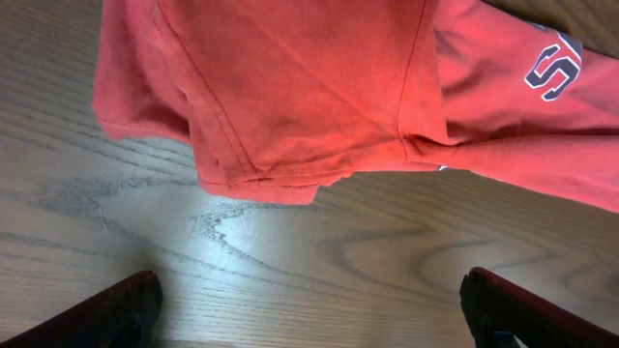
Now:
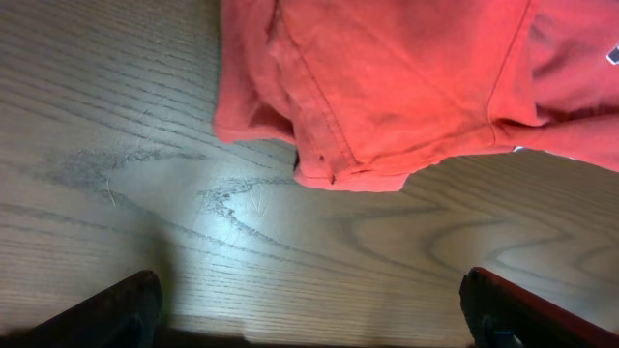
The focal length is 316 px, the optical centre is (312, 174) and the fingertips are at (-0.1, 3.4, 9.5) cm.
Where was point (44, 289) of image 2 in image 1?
[32, 317]
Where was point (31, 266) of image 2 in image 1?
[20, 293]
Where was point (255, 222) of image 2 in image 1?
[246, 246]
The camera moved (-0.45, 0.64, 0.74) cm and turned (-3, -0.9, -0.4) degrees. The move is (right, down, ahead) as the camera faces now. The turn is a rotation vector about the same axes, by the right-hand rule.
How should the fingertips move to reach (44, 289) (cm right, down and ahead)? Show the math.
Same point in image 1: (32, 317)
Lens distortion: small
Corrected for the turn = (32, 317) rotated by (3, 0.9, 0.4) degrees = (46, 294)
Shift in y = 294 - 289 = 5 px, too small to triangulate
Depth by eye ≈ 24.6 cm
Right of the camera ≈ -21.1 cm
Down from the camera ≈ 9.1 cm
From the fingertips = (right, down, depth) - fingertips = (-21.1, 9.1, 24.6) - (-0.1, 3.4, 9.5) = (-21.0, 5.7, 15.1) cm
Between the fingers? no
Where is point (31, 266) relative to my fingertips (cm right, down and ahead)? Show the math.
Same point in image 1: (20, 293)
Lens distortion: small
Corrected for the turn = (20, 293) rotated by (3, 0.9, 0.4) degrees = (33, 271)
Shift in y = 271 - 266 = 5 px, too small to triangulate
Depth by eye ≈ 23.5 cm
Right of the camera ≈ -21.2 cm
Down from the camera ≈ 6.9 cm
From the fingertips = (right, down, depth) - fingertips = (-21.2, 6.9, 23.5) - (-0.1, 3.4, 9.5) = (-21.1, 3.5, 14.0) cm
Between the fingers? no
